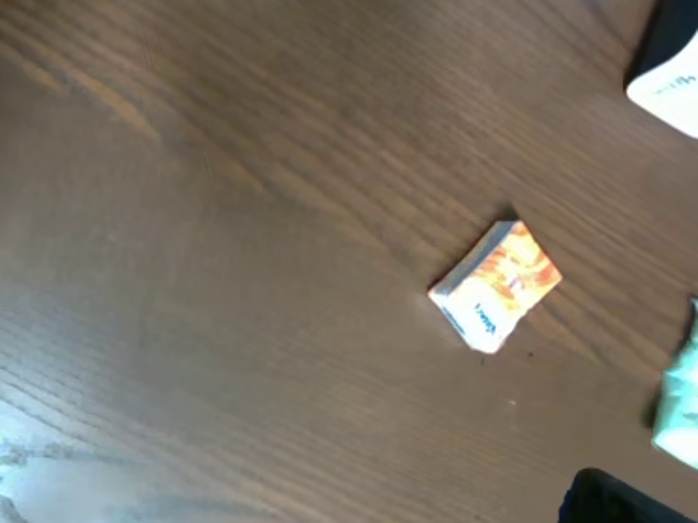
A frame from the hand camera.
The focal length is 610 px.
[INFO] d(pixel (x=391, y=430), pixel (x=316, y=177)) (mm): 174
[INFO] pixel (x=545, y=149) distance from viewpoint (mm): 452
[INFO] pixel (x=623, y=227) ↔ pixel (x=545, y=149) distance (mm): 87
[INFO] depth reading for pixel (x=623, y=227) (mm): 476
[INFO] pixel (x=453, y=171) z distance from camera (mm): 426
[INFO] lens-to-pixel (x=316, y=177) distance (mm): 391
